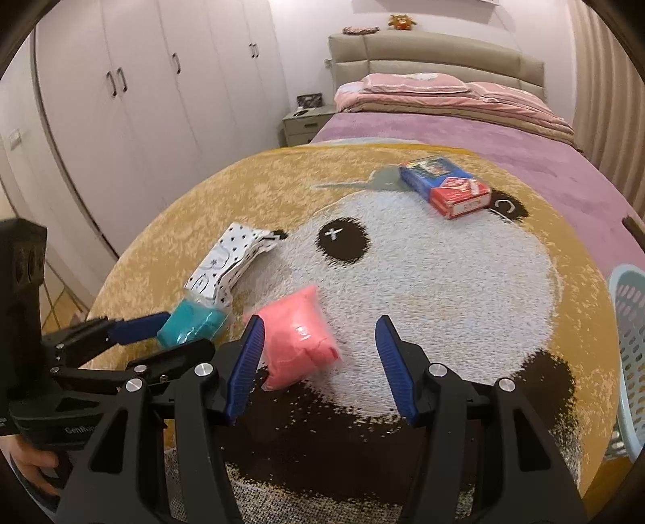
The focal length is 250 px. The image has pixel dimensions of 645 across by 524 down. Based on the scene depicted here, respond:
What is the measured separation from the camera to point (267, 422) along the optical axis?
0.387 ft

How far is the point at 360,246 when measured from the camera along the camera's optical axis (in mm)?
202

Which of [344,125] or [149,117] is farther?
[344,125]

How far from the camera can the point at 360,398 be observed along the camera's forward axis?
4.75 inches

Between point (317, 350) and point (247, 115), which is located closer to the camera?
point (317, 350)

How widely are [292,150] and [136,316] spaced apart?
32.2cm

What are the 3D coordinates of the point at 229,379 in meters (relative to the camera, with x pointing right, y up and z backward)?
(-0.031, -0.040, -0.073)

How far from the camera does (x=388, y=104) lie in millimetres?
1212

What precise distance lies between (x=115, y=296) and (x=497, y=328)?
372 millimetres

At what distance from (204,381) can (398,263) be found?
0.15 metres

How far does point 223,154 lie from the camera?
1.36m

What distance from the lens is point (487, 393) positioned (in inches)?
2.40

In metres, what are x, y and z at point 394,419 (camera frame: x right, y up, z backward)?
(0.038, -0.083, -0.108)

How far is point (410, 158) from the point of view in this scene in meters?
0.29

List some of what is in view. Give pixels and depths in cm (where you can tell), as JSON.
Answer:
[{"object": "purple cover", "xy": [464, 133], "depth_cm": 90.8}, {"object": "pink packet", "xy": [300, 343], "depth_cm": 12.7}, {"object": "teal packet", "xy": [192, 323], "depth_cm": 14.7}, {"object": "nightstand", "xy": [302, 125], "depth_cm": 186.1}, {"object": "light blue mesh basket", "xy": [629, 355]}]

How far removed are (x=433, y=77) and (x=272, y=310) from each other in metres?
1.75

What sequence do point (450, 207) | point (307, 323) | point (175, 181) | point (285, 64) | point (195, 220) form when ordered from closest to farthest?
point (307, 323)
point (450, 207)
point (195, 220)
point (175, 181)
point (285, 64)

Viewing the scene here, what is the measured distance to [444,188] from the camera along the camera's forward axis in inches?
8.17
